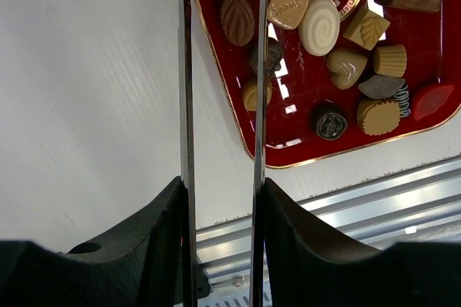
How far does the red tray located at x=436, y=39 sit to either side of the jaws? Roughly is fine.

right: 6 inches

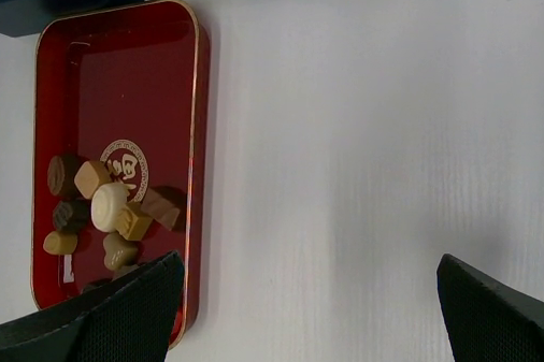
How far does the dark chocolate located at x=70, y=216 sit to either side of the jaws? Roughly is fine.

left: 7 inches

